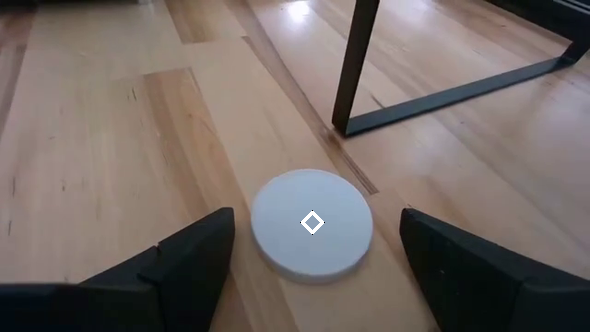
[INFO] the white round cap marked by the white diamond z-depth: 11 centimetres
